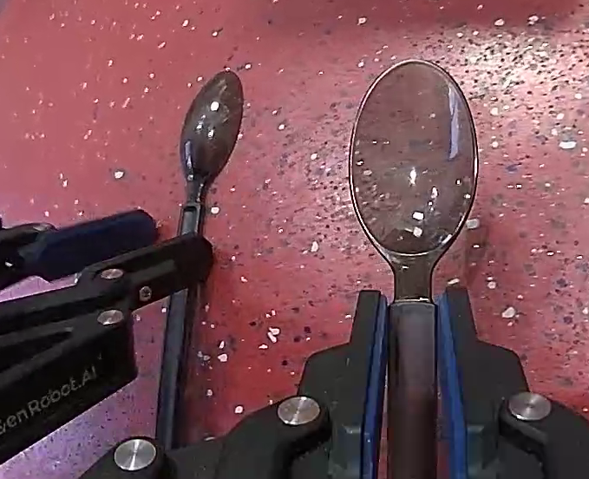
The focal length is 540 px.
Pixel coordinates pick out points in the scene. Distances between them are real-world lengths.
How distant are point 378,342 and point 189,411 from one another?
0.378ft

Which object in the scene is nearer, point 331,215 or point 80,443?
point 331,215

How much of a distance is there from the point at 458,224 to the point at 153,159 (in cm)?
16.2

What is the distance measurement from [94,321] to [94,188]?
14.9 cm

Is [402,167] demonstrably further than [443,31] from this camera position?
No

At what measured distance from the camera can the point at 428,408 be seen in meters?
0.11

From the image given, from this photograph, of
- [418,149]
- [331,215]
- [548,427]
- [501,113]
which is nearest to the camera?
[548,427]

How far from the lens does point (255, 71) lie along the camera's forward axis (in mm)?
221

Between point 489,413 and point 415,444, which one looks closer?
point 489,413

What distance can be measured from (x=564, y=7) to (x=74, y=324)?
18.0 cm

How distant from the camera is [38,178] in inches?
11.91

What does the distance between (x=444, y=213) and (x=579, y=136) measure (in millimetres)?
56

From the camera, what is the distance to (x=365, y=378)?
0.298 feet

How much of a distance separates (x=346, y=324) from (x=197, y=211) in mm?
79

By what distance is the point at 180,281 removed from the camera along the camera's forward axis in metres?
0.18

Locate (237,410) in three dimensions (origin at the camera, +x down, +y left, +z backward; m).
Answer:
(0.060, 0.022, -0.180)

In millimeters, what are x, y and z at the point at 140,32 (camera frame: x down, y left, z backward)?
(-115, 94, -286)

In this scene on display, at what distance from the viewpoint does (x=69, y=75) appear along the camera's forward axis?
321 millimetres

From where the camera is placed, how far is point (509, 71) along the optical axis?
158 mm

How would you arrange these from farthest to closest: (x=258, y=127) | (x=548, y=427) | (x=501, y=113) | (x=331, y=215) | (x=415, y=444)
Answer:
(x=258, y=127) > (x=331, y=215) > (x=501, y=113) > (x=415, y=444) > (x=548, y=427)

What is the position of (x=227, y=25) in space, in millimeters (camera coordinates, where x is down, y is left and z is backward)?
(-101, 35, -242)

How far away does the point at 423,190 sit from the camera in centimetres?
12.5

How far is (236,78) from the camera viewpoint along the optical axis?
0.734 feet
